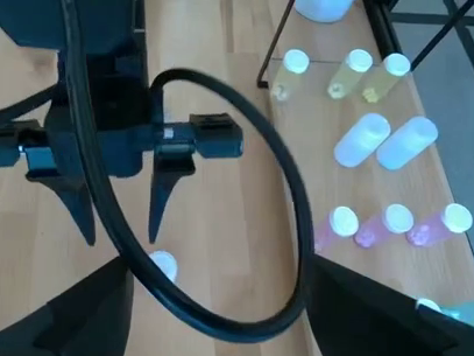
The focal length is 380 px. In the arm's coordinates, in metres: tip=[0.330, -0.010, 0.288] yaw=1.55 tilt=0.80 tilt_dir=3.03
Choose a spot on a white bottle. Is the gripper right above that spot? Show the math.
White bottle: pixel (416, 135)
Going straight down, the gripper lands at: (164, 349)
Gap right in the picture ~ 0.251 m
Gap up in the picture ~ 0.199 m
Picture right, in the arm's axes = (cos(yaw), sin(yaw)) = (cos(1.55), sin(1.55)) = (0.021, 1.000)
Picture up, in the arm's axes = (-sin(yaw), cos(yaw)) = (-1.000, 0.021)
Move = gap right * picture right + gap up * picture up = 0.251 * (0.021, 1.000) + 0.199 * (-1.000, 0.021) = (-0.194, 0.255) m
Target = tip + move = (0.330, -0.010) + (-0.194, 0.255) = (0.136, 0.245) m
Length of the move = sqrt((-0.194)**2 + 0.255**2) = 0.320 m
Lined up (within 0.02 m)? 0.320 >= 0.02, so no
